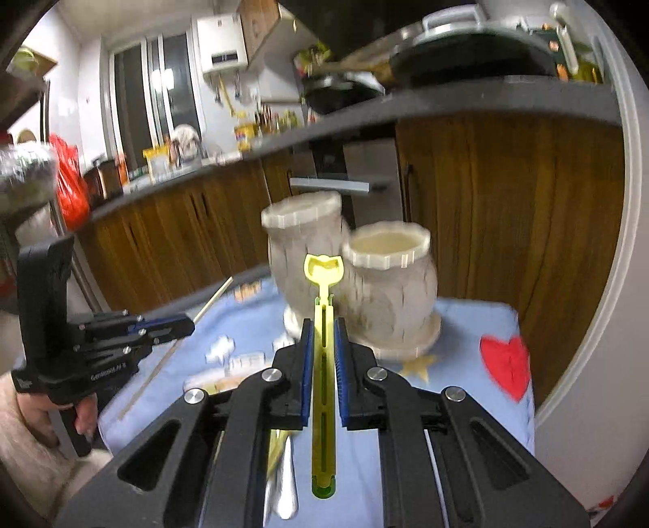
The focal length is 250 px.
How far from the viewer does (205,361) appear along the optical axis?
277 millimetres

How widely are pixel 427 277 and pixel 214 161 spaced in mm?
1298

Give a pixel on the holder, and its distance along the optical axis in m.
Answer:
[385,284], 0.189 m

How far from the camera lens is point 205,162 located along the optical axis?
116.1 centimetres

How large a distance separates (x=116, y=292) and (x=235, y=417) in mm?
1588

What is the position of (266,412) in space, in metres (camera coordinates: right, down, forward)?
(-0.016, 0.043, 0.063)

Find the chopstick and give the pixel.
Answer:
(212, 299)

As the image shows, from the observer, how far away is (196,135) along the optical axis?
1.38 m

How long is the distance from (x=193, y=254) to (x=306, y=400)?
142.4 cm

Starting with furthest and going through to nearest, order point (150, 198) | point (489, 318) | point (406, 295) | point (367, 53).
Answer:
point (150, 198)
point (367, 53)
point (489, 318)
point (406, 295)

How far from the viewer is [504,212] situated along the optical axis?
0.30m

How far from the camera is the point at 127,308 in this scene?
3.809 ft

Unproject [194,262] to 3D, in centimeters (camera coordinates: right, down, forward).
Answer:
(-73.1, -1.9, 130.7)

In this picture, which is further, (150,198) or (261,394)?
(150,198)

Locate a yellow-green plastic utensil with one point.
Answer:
[323,284]

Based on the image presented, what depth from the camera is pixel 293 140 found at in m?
0.79

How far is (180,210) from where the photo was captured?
117.7 centimetres

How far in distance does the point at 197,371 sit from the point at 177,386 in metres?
0.03

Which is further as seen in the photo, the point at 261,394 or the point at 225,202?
the point at 225,202

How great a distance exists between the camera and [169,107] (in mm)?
1398
